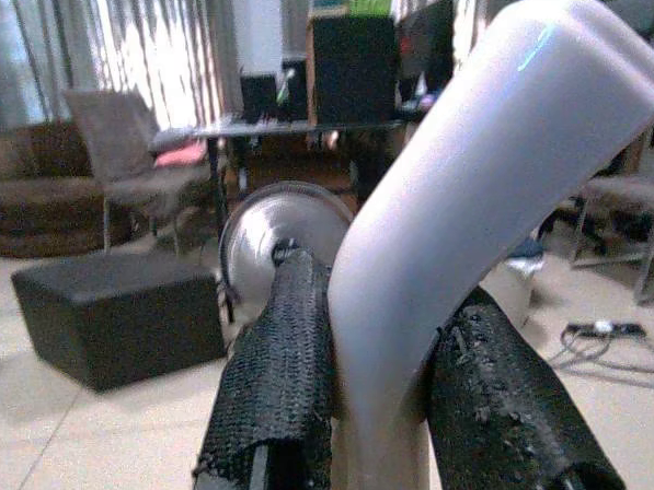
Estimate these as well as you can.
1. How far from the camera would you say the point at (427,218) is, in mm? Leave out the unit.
66
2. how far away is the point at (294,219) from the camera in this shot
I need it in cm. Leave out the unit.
124
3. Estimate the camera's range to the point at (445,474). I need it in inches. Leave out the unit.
3
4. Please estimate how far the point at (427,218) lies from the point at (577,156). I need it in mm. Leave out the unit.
23
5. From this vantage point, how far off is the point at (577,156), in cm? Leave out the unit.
6
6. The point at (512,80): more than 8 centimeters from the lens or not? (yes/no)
no
